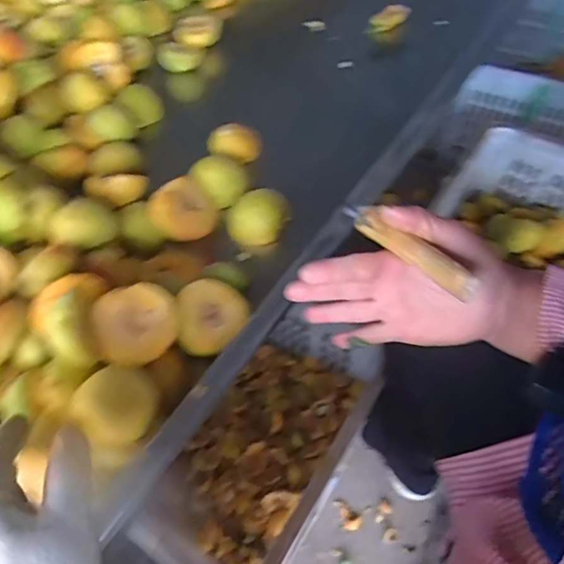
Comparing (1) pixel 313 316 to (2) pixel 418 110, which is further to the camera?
(2) pixel 418 110

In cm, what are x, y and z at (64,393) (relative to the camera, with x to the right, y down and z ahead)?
(-18.4, 9.4, 41.3)

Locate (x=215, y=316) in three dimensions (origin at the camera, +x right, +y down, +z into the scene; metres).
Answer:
(-0.065, 0.034, 0.478)

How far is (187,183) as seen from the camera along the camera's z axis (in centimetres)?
57.8

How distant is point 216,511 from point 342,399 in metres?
0.237

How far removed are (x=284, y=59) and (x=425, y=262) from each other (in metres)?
0.538

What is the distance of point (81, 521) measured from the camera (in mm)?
263

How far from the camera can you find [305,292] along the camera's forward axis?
15.60 inches

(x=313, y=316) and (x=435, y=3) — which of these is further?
(x=435, y=3)

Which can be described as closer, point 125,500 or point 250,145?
point 125,500

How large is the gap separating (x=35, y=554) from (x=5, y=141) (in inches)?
19.89

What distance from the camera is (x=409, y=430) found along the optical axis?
610mm

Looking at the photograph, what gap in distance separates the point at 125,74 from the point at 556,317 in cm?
63.5

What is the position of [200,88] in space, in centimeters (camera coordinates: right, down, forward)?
(-13.5, -32.2, 81.5)

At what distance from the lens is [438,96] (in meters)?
1.074

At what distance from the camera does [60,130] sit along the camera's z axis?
0.626m

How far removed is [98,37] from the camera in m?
0.747

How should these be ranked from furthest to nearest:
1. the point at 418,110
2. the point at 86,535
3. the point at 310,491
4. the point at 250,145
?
the point at 418,110
the point at 250,145
the point at 310,491
the point at 86,535

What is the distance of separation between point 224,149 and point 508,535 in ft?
1.652

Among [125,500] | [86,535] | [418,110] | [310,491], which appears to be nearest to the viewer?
[86,535]

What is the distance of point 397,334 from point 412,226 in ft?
0.301

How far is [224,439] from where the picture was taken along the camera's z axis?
72.4 centimetres

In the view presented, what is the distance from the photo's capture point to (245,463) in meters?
0.691
